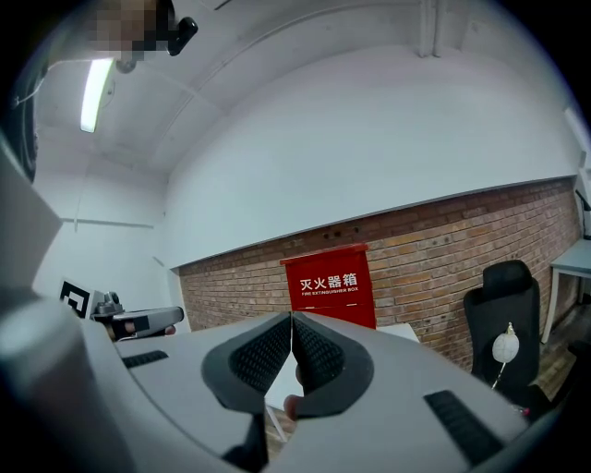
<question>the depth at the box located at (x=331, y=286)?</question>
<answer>Approximately 0.488 m.</answer>
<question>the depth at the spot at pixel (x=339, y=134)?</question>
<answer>Approximately 0.733 m.</answer>
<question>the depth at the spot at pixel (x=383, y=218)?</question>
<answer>Approximately 0.719 m.</answer>
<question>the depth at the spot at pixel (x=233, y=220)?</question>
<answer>Approximately 1.036 m.</answer>
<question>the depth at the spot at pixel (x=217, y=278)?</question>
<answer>Approximately 1.249 m.</answer>
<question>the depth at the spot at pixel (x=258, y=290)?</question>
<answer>Approximately 1.041 m.</answer>
